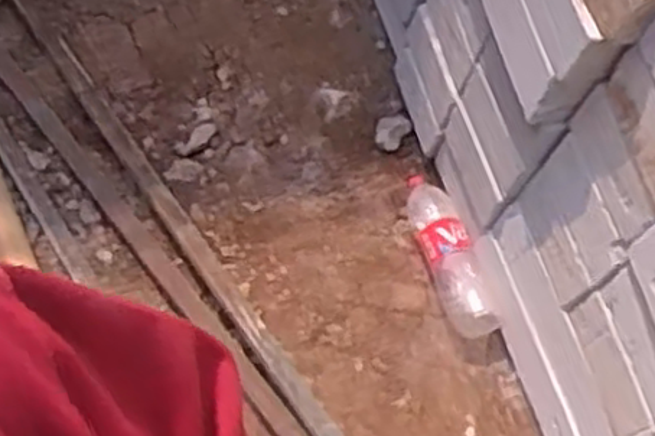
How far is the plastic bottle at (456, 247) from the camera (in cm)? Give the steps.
Edges: (416, 173), (483, 339)
Real size ≈ 31.2 cm
Size in pixels = sqrt((483 - 416)^2 + (339 - 173)^2) = 179 px
Focal length ≈ 950 px
Distance from the camera = focal length * real size / size in pixels = 950 * 31.2 / 179 = 165.6 cm
